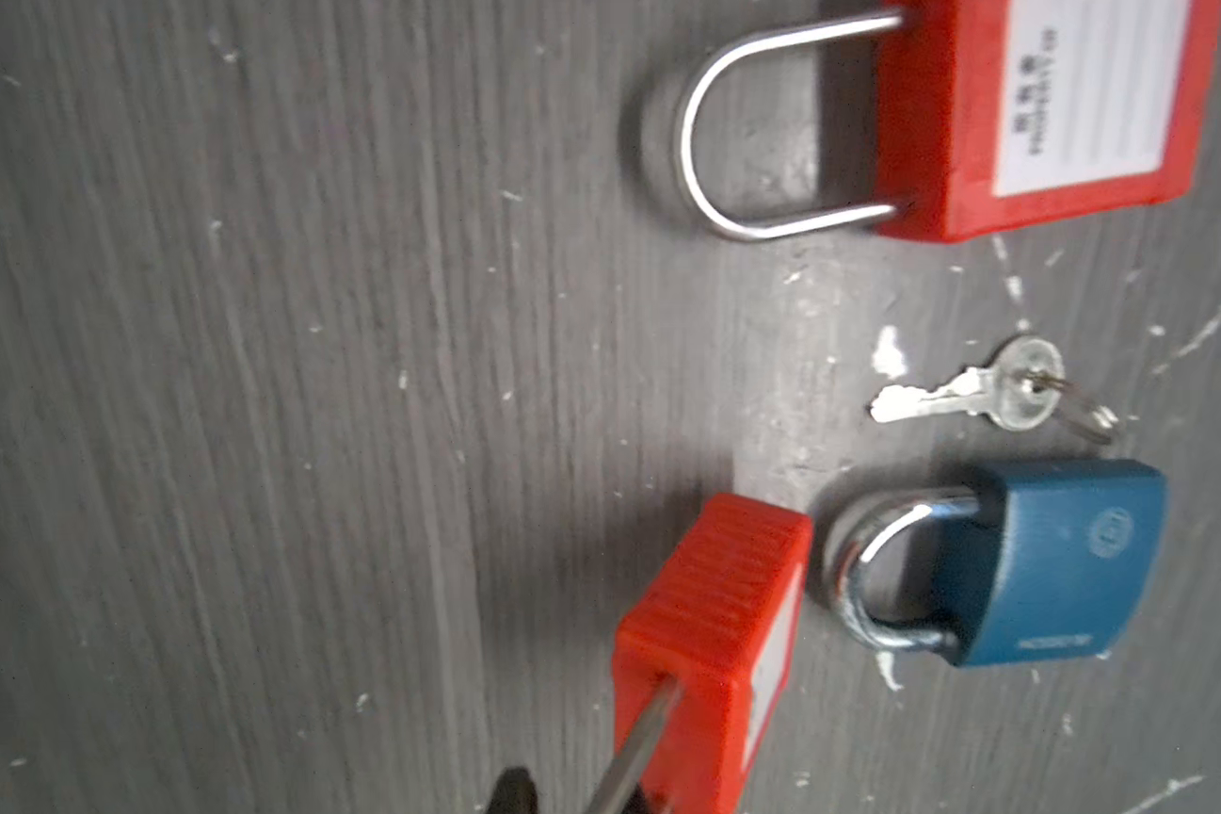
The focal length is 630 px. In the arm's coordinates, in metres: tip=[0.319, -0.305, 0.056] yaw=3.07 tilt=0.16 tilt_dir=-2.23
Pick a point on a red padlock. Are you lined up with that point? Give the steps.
Red padlock: at (712, 662)
Spot straight below the gripper: (537, 621)
Error right in the image ≈ 0.022 m
Error up in the image ≈ 0.023 m (as if seen from straight overhead; perspective puts the point's pixel below the landing spot)
Image right, in the arm's axes = (cos(yaw), sin(yaw)) = (cos(3.07), sin(3.07)) = (-0.997, 0.072)
Image up, in the arm's axes = (-sin(yaw), cos(yaw)) = (-0.072, -0.997)
Move = error right * image right + error up * image up = 0.022 * (-0.997, 0.072) + 0.023 * (-0.072, -0.997) = (-0.024, -0.021) m
Goal = tip + move = (0.319, -0.305) + (-0.024, -0.021) = (0.295, -0.326) m
Length of the move = sqrt((-0.024)^2 + (-0.021)^2) = 0.032 m
Lined up (within 0.02 m)? 0.032 >= 0.02, so no
